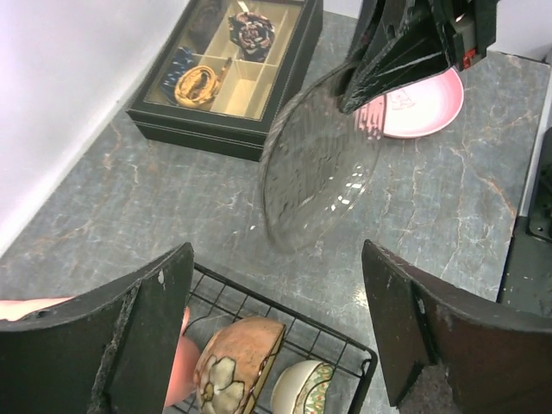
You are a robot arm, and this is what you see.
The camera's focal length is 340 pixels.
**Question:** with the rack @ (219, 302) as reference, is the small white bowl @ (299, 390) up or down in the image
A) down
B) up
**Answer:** A) down

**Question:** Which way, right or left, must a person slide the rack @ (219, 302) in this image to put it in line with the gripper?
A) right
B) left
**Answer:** A) right

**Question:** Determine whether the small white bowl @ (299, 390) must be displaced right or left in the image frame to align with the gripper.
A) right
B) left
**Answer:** B) left

